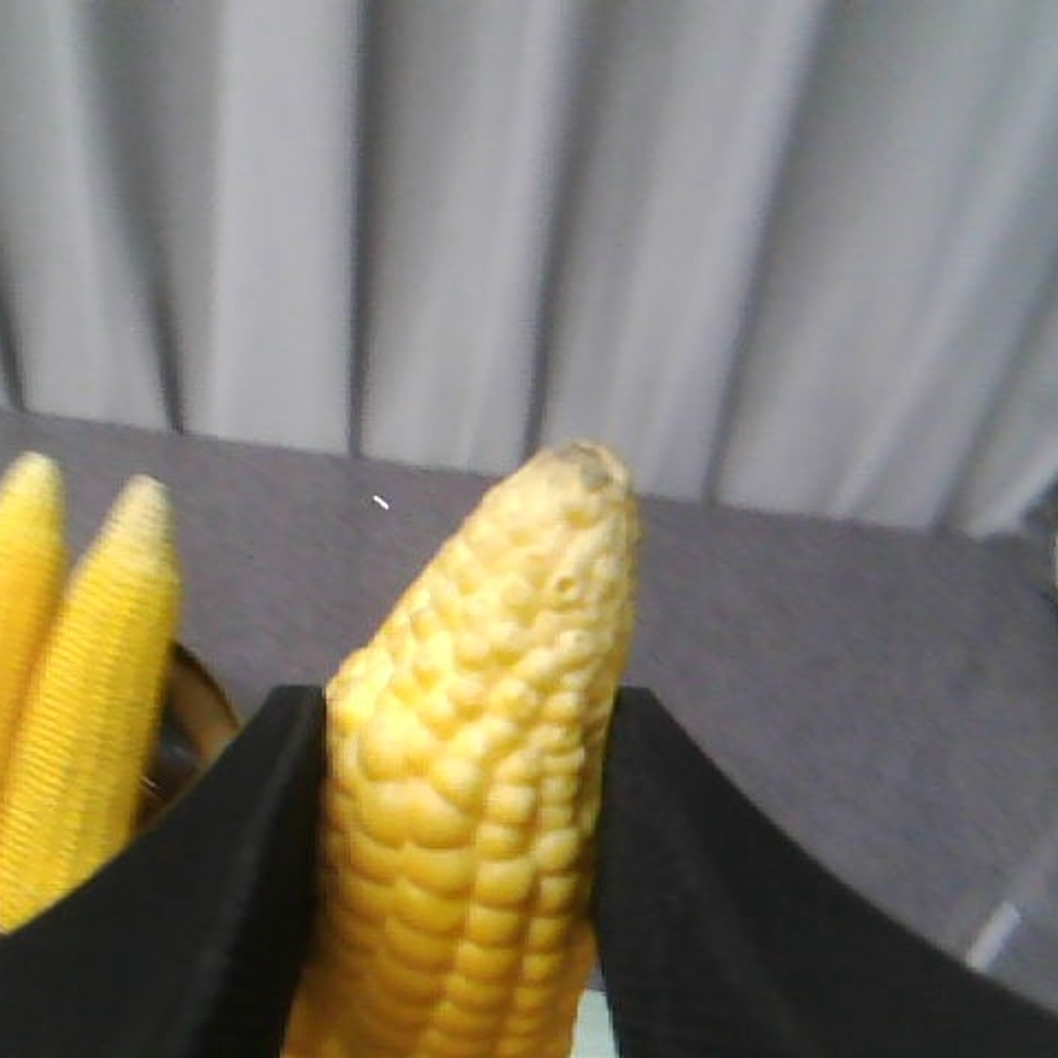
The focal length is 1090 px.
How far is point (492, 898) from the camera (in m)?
0.092
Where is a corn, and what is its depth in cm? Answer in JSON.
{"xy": [468, 717], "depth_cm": 9.6}
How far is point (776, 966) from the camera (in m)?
0.068
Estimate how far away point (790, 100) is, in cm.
59.4
